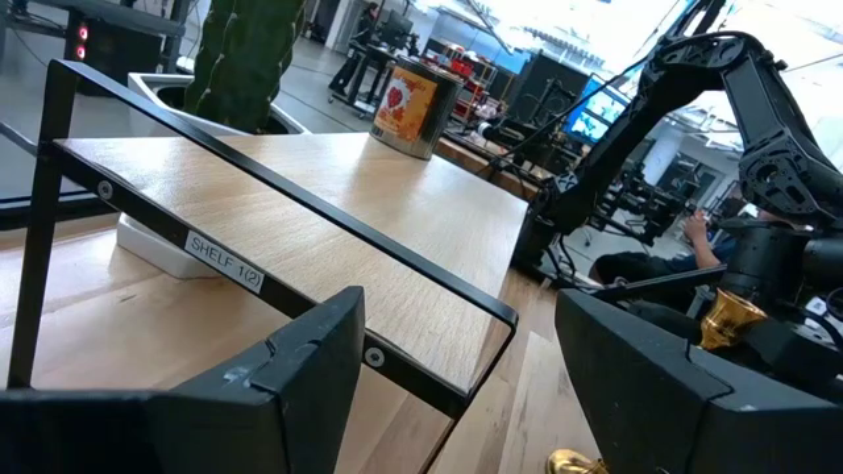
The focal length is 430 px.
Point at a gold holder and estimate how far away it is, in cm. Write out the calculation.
Location: (733, 315)
Endpoints: (721, 346), (743, 299)
Apparent size = √((743 - 721)² + (346 - 299)²) = 52 px
True size ≈ 4.4 cm
Distance = focal length · true size / apparent size = 430 · 4.4 / 52 = 36.4 cm
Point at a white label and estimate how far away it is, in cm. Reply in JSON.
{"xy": [203, 249], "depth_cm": 16.8}
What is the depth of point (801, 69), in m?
2.772
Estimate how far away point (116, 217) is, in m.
0.389
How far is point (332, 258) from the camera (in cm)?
19.4
